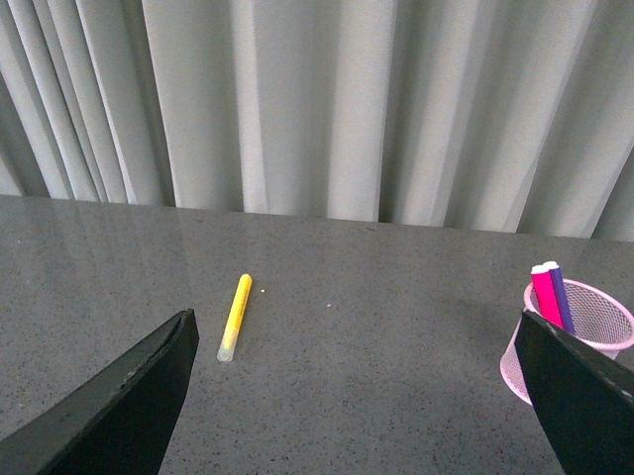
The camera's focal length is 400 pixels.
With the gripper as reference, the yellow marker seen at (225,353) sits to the left.
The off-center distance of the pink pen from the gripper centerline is 18 cm right.
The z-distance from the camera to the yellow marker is 41 cm.
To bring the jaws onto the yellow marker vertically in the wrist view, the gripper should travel 24 cm down.
